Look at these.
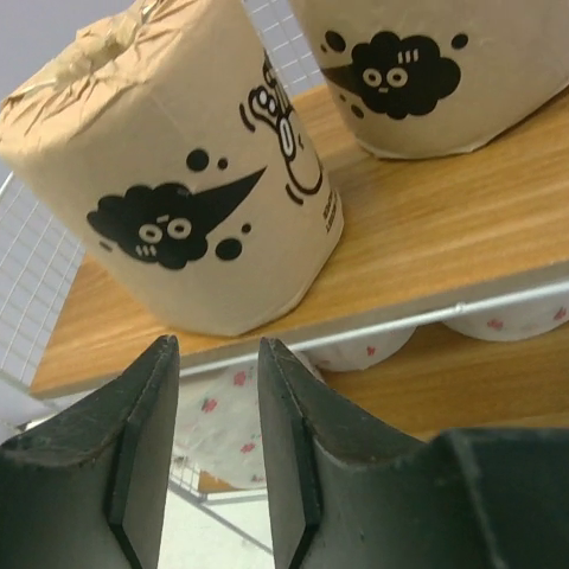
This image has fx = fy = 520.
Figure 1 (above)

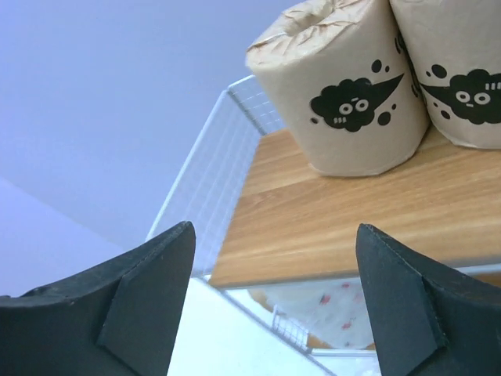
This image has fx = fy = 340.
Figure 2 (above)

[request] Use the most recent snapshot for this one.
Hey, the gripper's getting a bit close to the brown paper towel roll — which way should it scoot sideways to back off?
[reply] left
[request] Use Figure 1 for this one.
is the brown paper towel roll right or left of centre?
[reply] left
